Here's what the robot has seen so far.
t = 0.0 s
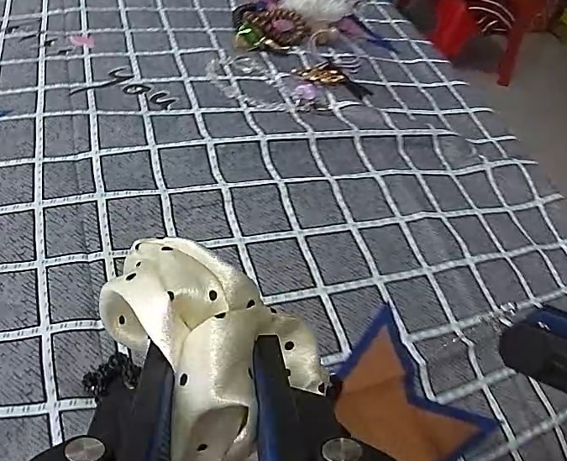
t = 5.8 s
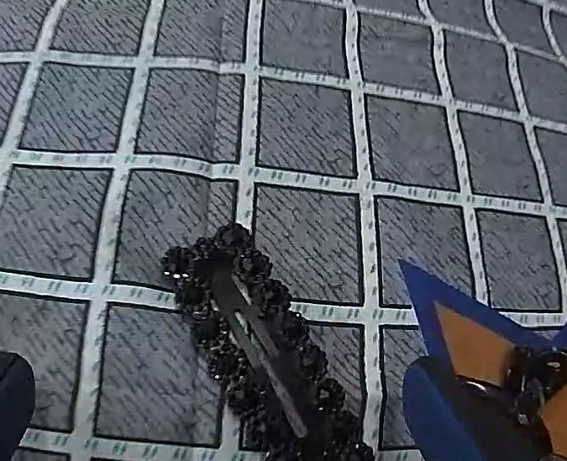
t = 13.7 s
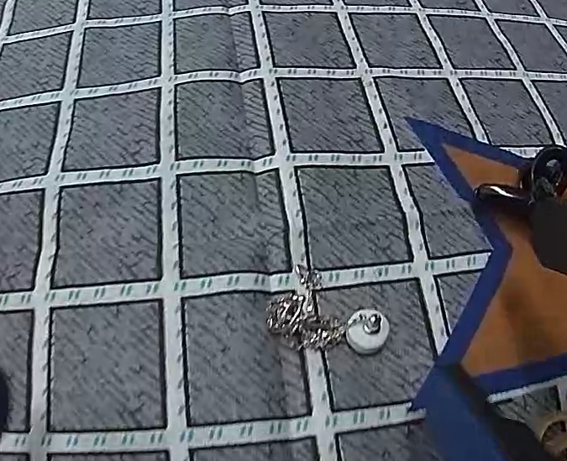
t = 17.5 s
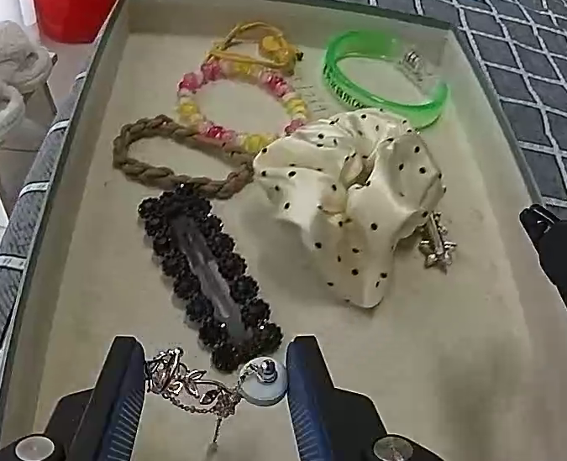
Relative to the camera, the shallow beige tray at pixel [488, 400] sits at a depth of 20 centimeters.
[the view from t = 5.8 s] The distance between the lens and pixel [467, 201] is 18 centimeters.
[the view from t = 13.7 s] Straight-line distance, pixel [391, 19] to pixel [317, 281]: 14 centimeters.
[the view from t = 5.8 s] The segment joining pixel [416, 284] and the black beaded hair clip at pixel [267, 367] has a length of 6 centimeters.
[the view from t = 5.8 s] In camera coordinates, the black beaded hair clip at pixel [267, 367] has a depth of 13 centimeters.
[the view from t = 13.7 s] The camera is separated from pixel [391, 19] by 22 centimeters.
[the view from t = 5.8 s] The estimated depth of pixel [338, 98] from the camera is 18 centimeters.
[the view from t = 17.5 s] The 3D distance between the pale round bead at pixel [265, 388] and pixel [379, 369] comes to 9 centimeters.
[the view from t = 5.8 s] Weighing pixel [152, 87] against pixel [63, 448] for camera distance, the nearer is pixel [63, 448].
